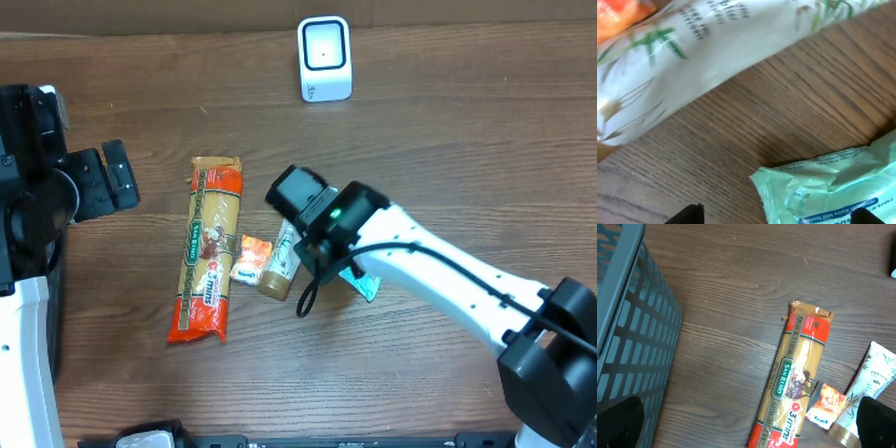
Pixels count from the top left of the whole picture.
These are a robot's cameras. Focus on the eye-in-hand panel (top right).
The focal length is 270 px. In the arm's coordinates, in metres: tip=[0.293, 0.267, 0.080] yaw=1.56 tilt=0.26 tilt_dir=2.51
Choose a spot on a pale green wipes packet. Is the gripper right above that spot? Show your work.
Pale green wipes packet: pixel (862, 185)
Spot straight below the gripper: (758, 147)
Offset right in the image ≈ 0.061 m
Offset up in the image ≈ -0.017 m
Image right, in the arm's axes = (cos(yaw), sin(yaw)) = (cos(1.56), sin(1.56)) = (0.011, 1.000)
Image up, in the arm's axes = (-sin(yaw), cos(yaw)) = (-1.000, 0.011)
Move = offset right × image right + offset up × image up = 0.061 × (0.011, 1.000) + (-0.017) × (-1.000, 0.011) = (0.018, 0.061) m
New position = tip + move = (0.293, 0.267) + (0.018, 0.061) = (0.311, 0.328) m
Length of the move = √(0.018² + 0.061²) = 0.064 m
Lined up (within 0.02 m)? 0.064 ≥ 0.02, so no
